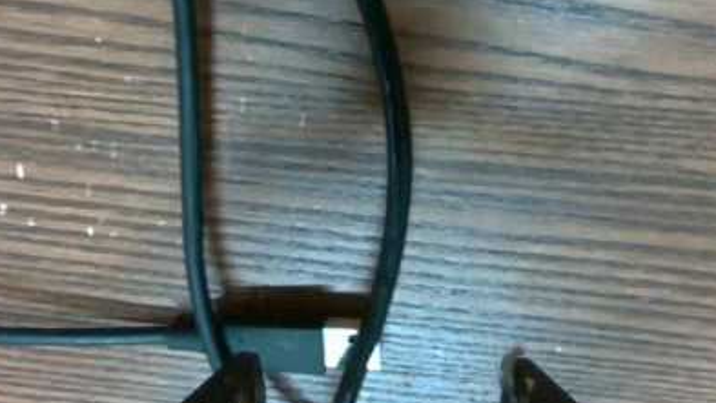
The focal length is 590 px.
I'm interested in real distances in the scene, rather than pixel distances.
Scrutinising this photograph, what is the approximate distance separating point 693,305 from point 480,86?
71 millimetres

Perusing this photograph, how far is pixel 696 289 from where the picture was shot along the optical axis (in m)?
0.130

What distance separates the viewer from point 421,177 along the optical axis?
0.126 metres

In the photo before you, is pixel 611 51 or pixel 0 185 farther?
pixel 0 185

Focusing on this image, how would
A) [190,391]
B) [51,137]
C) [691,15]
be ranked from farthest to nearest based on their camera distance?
1. [190,391]
2. [51,137]
3. [691,15]

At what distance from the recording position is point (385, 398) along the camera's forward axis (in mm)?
147

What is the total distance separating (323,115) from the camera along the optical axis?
4.87 inches

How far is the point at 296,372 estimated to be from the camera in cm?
13.8

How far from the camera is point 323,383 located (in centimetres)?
14.7

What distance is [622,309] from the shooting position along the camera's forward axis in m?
0.133

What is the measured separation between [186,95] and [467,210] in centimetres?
6.3

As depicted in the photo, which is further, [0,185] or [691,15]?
[0,185]

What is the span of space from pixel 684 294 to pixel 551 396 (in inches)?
2.84

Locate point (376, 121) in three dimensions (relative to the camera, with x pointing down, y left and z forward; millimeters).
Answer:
(-17, -4, 123)

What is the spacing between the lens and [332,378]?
0.479 ft

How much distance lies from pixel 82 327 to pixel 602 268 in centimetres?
12.3

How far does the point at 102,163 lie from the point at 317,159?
0.156ft

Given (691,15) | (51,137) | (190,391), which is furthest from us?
(190,391)

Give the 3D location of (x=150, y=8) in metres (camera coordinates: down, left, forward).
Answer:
(-0.039, 0.042, 0.119)

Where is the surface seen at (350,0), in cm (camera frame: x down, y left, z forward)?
(-3.9, 0.1, 11.5)

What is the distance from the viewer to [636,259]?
12.9cm

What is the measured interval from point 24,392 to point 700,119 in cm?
17.2
